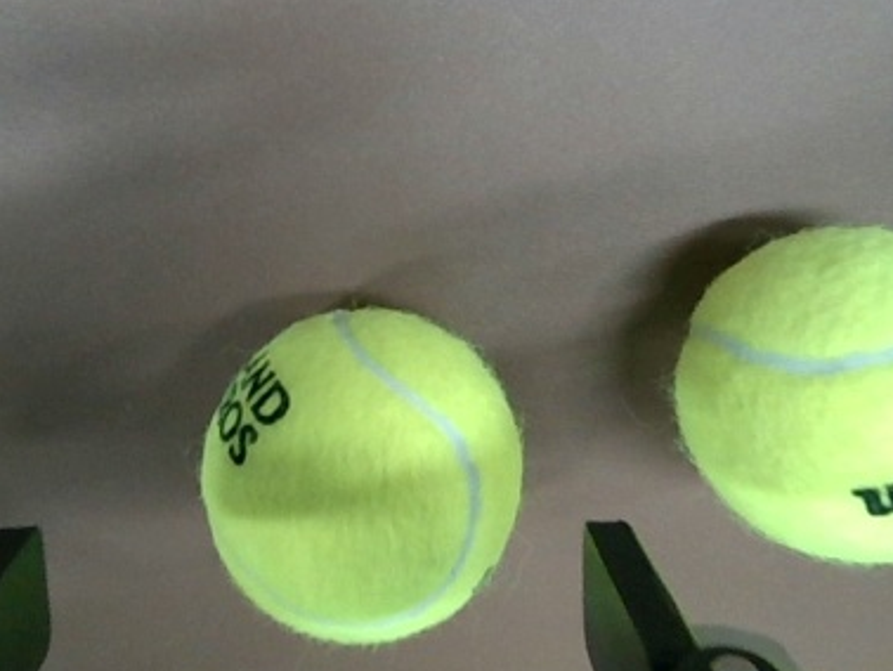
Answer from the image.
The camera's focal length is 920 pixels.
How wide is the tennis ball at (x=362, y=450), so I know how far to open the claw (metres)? That'd be about 0.061 metres.
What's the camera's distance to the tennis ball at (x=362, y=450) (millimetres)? 164 millimetres from the camera.
